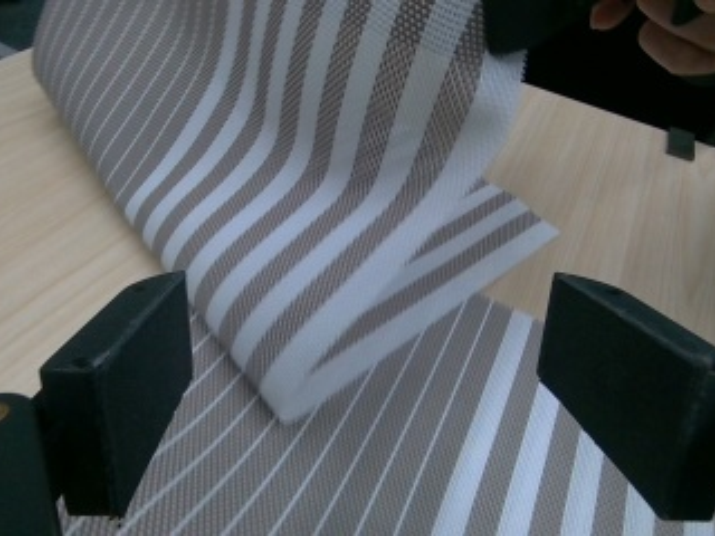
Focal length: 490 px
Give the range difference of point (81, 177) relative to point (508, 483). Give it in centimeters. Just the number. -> 9.5
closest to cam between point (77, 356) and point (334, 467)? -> point (77, 356)
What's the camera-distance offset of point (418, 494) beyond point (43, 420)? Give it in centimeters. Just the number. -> 13.8
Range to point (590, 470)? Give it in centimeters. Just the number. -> 21.8
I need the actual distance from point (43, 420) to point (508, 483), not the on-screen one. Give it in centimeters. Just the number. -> 19.4
